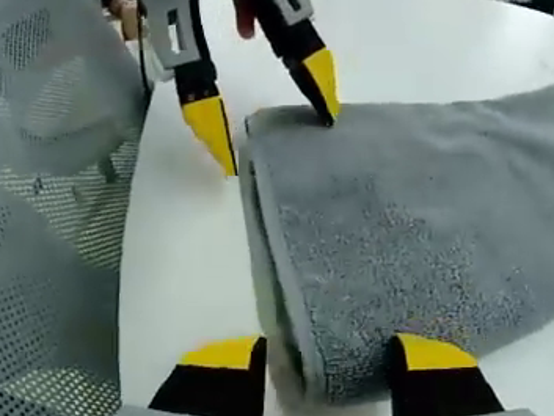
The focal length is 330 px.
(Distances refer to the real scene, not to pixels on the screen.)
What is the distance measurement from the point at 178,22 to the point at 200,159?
9.8 cm

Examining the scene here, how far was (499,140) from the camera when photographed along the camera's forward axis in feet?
0.683

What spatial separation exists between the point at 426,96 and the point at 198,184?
22.4cm

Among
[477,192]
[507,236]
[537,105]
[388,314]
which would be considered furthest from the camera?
[537,105]

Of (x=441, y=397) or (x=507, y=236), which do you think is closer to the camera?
(x=441, y=397)

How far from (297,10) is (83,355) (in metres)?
0.234

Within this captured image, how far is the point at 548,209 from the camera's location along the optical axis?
164 millimetres

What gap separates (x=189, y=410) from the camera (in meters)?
0.066

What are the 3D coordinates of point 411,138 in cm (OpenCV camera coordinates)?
(9.4, -4.8, 21.5)

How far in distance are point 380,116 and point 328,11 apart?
350 millimetres

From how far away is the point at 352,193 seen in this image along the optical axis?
18.4 cm

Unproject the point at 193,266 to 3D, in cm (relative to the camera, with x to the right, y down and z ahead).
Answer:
(-4.5, 3.1, 17.4)

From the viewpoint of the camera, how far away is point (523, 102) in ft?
0.802

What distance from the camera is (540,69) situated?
1.170ft

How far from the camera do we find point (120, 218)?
7.85 inches

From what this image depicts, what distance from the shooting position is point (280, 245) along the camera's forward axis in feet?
0.533

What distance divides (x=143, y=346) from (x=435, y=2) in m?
0.811

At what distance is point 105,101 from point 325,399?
261 mm

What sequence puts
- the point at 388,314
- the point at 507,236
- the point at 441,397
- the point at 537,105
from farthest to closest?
1. the point at 537,105
2. the point at 507,236
3. the point at 388,314
4. the point at 441,397

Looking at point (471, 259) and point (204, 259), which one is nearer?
point (471, 259)

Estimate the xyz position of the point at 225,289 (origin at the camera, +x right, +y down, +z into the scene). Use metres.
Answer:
(-0.027, 0.041, 0.163)

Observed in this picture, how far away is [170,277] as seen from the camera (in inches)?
6.66

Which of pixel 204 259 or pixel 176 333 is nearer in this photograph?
pixel 176 333
